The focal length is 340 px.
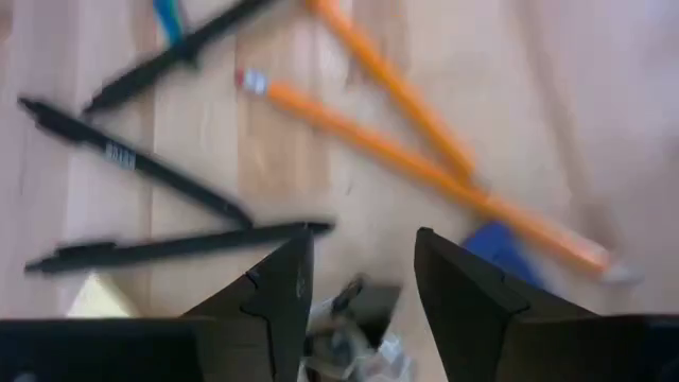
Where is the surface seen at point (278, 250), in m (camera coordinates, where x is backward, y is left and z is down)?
(-0.088, 0.015, 0.015)

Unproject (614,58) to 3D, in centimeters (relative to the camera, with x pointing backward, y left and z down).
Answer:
(-15.8, -12.8, -6.1)

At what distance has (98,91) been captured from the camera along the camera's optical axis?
0.187 m

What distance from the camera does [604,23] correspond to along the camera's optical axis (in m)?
0.162

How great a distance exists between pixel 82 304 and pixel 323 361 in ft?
0.367

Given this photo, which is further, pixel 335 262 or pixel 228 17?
pixel 228 17

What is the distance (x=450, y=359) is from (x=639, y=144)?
5.45 inches

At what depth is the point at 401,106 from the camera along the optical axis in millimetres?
162

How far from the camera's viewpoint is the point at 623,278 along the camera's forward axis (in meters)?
0.140

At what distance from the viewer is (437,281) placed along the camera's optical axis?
8.7 centimetres

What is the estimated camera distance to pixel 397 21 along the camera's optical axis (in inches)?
6.86

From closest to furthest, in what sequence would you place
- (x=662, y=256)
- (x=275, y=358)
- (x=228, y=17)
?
(x=275, y=358) → (x=662, y=256) → (x=228, y=17)

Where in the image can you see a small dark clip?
[352,317]

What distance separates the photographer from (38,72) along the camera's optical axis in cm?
19.5

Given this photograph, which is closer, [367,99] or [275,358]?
[275,358]

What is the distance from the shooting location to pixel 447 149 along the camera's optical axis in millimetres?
152

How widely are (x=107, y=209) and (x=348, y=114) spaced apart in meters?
0.130

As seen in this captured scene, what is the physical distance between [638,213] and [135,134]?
9.39 inches
